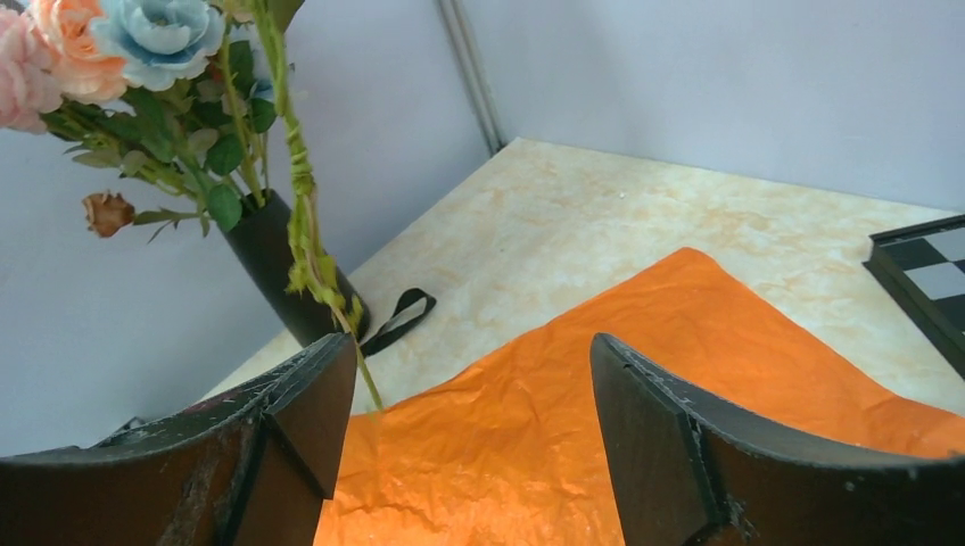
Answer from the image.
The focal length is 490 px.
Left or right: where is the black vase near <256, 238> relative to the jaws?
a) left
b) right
a

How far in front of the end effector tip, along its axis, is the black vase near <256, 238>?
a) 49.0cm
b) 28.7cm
b

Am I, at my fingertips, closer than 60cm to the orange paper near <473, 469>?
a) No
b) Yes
b

